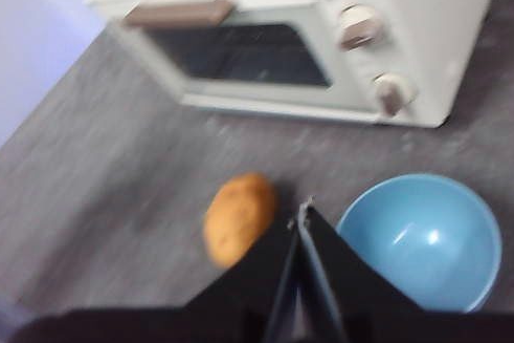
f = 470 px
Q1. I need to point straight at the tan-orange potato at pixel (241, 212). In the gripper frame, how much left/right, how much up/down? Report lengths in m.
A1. Left: 0.053 m / down: 0.159 m

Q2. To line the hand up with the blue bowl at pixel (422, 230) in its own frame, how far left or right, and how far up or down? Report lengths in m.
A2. Right: 0.103 m / down: 0.150 m

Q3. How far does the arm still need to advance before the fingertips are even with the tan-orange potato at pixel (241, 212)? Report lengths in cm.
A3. 26.2 cm

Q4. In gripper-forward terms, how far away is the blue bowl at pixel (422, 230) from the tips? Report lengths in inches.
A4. 8.6 in

